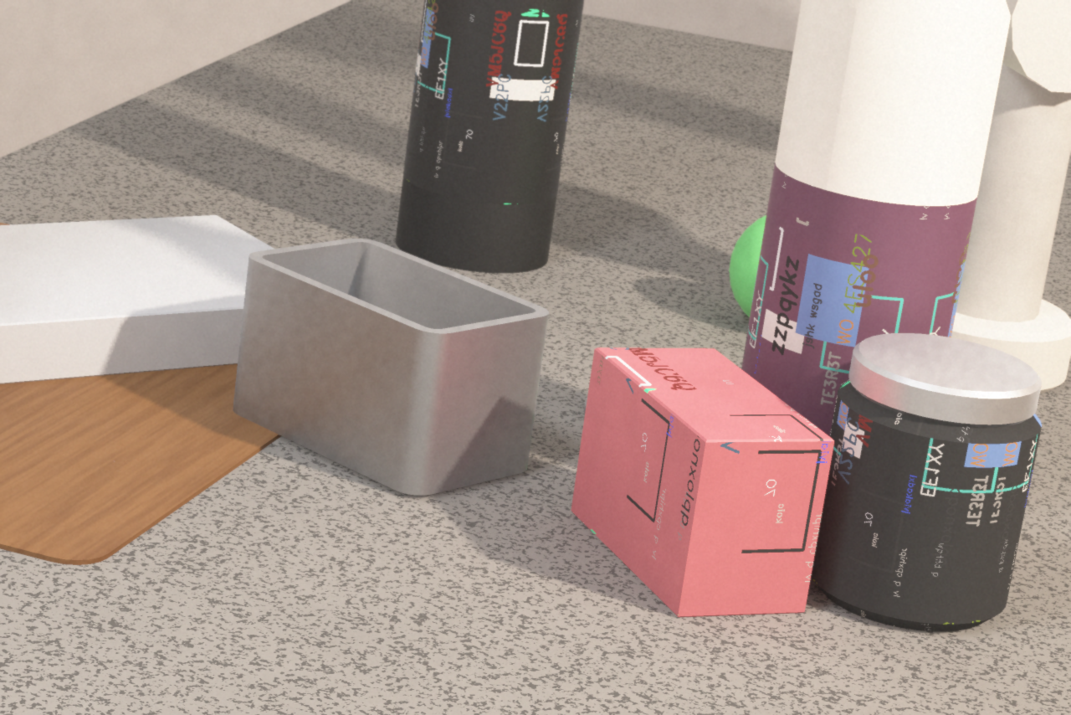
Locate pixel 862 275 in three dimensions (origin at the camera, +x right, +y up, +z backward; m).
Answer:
(0.137, 0.034, -1.158)

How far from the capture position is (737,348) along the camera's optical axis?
1.46 meters

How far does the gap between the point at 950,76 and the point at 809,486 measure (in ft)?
0.59

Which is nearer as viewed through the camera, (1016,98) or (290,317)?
(290,317)

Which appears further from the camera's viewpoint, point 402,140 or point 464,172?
point 402,140

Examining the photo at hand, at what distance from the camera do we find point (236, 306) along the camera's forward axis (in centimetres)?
130.8

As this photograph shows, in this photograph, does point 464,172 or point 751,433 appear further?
point 464,172

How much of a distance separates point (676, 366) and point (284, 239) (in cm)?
43.9

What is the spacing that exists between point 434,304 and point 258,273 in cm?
8.4

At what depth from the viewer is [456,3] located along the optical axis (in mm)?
1497

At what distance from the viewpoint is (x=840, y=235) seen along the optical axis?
115.5 cm

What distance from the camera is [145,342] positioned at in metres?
1.28

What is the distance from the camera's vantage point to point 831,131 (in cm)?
114.8

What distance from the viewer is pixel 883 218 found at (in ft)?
3.77

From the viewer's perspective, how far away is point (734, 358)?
1.44 metres

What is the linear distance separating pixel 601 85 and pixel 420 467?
923mm

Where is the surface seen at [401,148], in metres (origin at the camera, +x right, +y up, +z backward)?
(-0.087, 0.135, -1.788)
